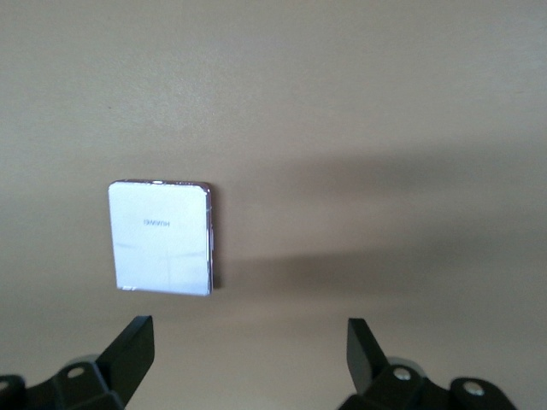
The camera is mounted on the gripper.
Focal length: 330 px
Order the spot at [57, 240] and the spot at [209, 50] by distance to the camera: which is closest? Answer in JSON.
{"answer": "spot at [209, 50]"}
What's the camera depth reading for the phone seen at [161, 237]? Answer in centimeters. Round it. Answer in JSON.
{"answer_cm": 24}
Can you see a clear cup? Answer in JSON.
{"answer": false}
